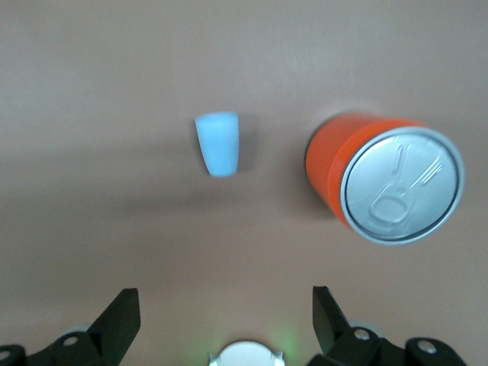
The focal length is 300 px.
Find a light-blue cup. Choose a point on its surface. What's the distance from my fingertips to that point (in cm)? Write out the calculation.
Where the fingertips would meet: pixel (226, 291), depth ~ 16.4 cm
Light-blue cup: pixel (217, 129), depth ~ 51.2 cm
Forward = object depth - fingertip depth = 51.2 - 16.4 = 34.8 cm
Right of the fingertips ~ -3.8 cm
Down from the fingertips ~ -15.5 cm
Distance = sqrt(forward**2 + right**2 + down**2) = sqrt(34.8**2 + (-3.8)**2 + (-15.5)**2) = 38.3 cm
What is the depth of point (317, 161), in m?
0.498
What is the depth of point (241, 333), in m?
0.715
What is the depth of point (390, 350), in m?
0.103
